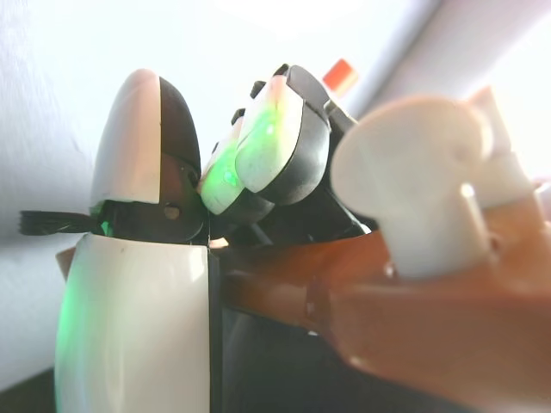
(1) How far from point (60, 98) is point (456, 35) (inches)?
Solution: 12.7 inches
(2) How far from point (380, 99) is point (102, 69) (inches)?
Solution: 11.5 inches
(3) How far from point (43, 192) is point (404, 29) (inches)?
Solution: 13.3 inches
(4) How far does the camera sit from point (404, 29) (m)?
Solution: 0.270 meters
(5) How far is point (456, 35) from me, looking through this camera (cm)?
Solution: 26.1 centimeters
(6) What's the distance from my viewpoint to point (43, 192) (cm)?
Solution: 19.3 centimeters
